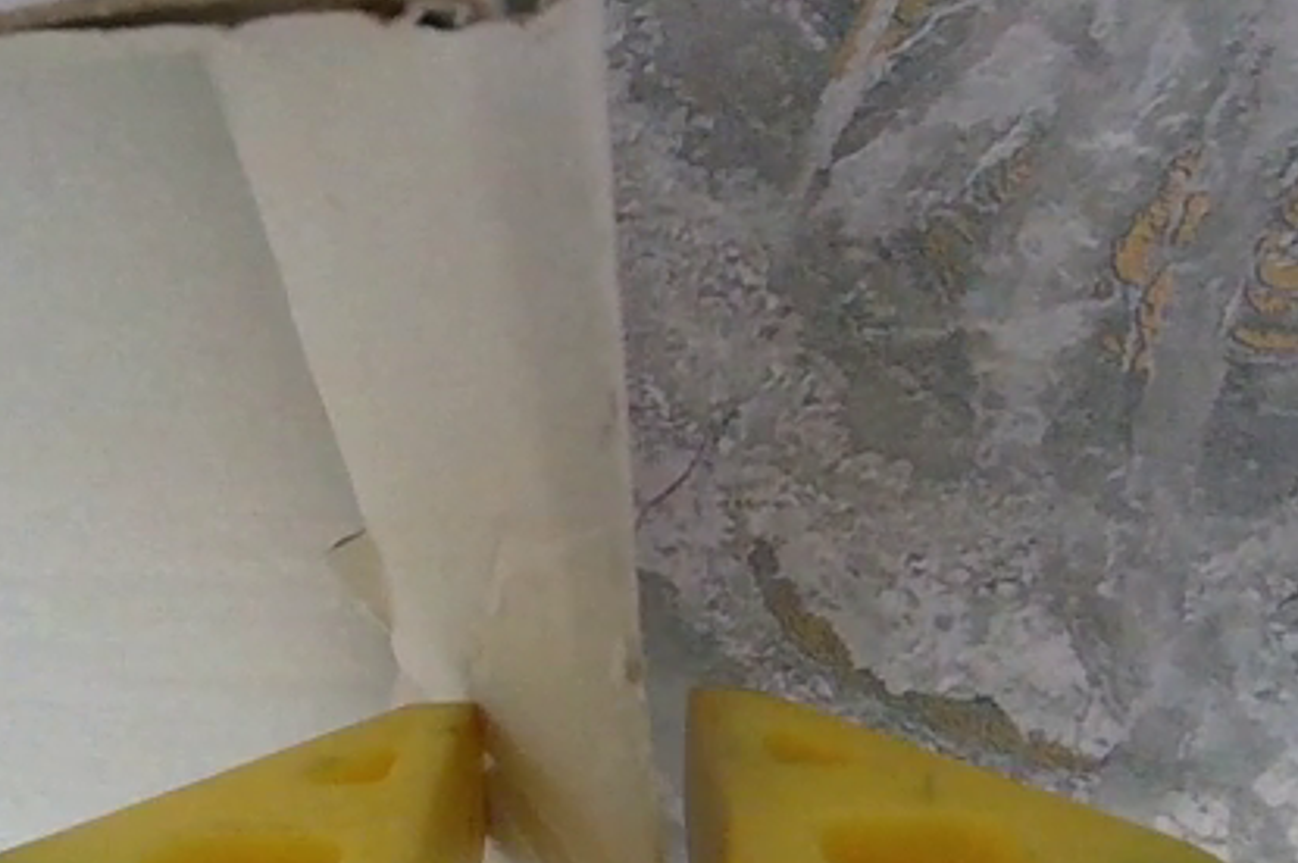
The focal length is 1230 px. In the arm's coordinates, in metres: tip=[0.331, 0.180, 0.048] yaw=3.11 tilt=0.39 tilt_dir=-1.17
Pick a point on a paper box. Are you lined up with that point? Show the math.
Paper box: at (98, 345)
Going straight down, the gripper lands at: (593, 727)
Offset right in the image ≈ -0.054 m
Offset up in the image ≈ 0.028 m
Image right, in the arm's axes = (cos(yaw), sin(yaw)) = (cos(3.11), sin(3.11)) = (-1.000, 0.032)
Image up, in the arm's axes = (-sin(yaw), cos(yaw)) = (-0.032, -1.000)
Move = offset right * image right + offset up * image up = -0.054 * (-1.000, 0.032) + 0.028 * (-0.032, -1.000) = (0.053, -0.030) m
New position = tip + move = (0.331, 0.180) + (0.053, -0.030) = (0.384, 0.150) m
Distance to move = sqrt(0.053^2 + (-0.030)^2) = 0.061 m
Lined up (within 0.02 m)? 0.061 >= 0.02, so no
